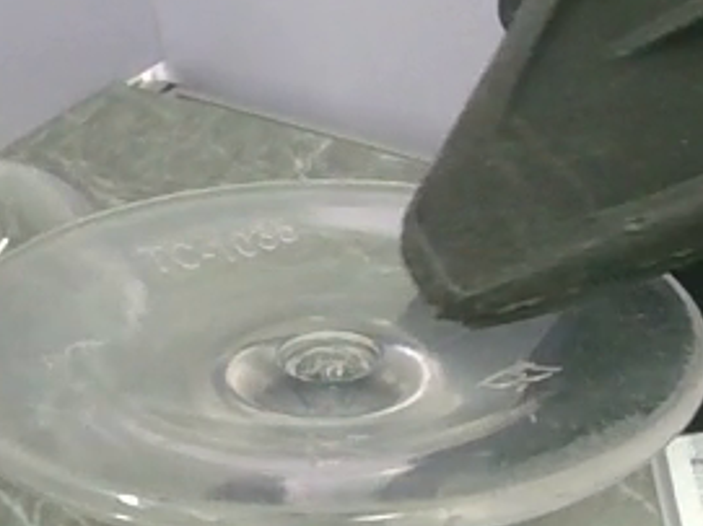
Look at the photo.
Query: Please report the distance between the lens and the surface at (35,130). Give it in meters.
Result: 0.908 meters
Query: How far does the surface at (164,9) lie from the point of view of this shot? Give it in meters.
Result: 0.982 meters
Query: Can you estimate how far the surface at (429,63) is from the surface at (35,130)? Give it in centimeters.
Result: 31.7 centimeters
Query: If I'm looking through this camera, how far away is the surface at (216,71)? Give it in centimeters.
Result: 98.8 centimeters
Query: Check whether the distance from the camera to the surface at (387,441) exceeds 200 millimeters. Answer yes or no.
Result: No
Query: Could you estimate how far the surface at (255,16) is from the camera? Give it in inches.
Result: 36.7 inches
